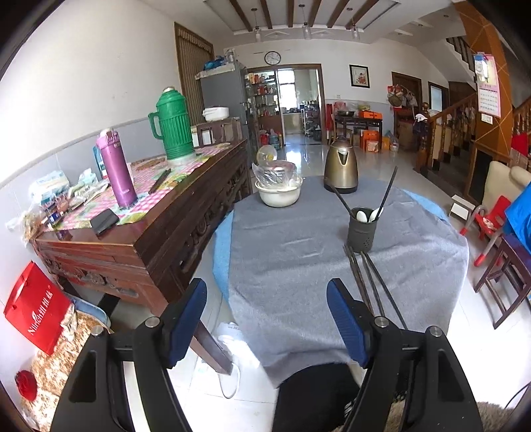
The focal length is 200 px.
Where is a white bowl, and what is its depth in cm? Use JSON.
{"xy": [275, 198], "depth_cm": 74.0}
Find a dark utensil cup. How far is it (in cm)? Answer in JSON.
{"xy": [360, 237], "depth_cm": 48.3}
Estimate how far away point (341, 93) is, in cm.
371.9
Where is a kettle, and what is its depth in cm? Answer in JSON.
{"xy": [341, 164], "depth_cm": 75.6}
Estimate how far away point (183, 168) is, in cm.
67.0
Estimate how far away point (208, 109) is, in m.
2.159
